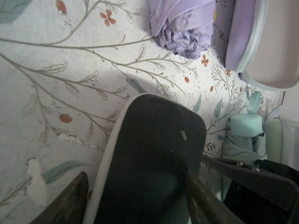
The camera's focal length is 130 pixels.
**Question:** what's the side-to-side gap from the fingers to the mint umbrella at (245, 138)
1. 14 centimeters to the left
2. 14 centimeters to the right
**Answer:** 2

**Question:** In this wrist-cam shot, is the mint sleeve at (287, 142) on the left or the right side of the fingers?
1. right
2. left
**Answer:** 1

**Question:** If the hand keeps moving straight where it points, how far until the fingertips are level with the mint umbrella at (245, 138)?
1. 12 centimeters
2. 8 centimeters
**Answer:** 2

